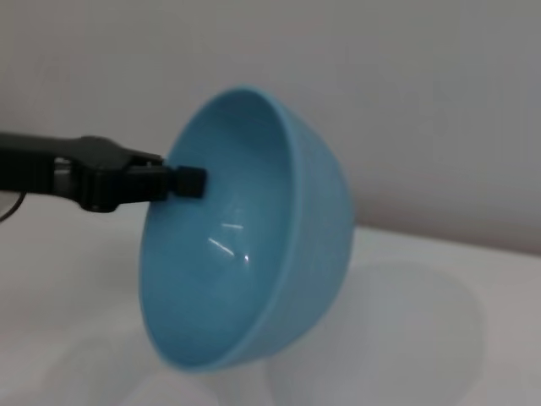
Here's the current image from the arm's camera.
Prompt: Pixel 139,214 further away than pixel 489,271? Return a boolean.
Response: true

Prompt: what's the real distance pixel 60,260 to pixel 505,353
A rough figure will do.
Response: That's roughly 20 inches.

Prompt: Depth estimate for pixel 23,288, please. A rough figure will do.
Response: Depth: 24 inches.

